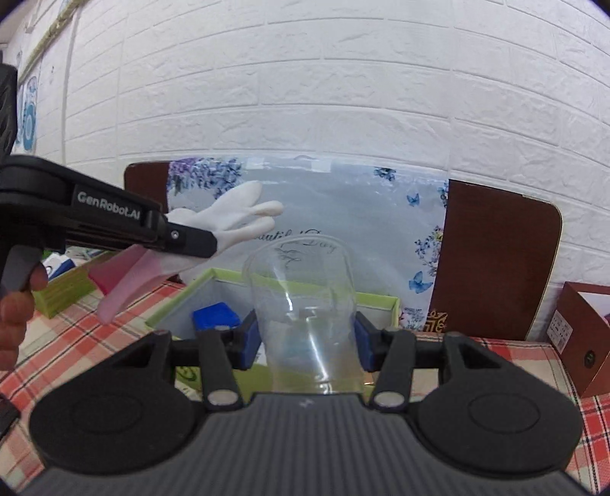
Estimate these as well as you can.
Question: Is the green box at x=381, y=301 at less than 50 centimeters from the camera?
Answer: yep

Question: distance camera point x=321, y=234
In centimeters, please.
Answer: about 42.3 centimeters

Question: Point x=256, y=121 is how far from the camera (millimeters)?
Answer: about 419 millimeters

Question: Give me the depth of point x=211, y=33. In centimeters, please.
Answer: about 38.2 centimeters

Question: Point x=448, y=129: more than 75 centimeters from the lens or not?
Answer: nope

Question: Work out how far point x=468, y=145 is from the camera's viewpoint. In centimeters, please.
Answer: about 33.7 centimeters

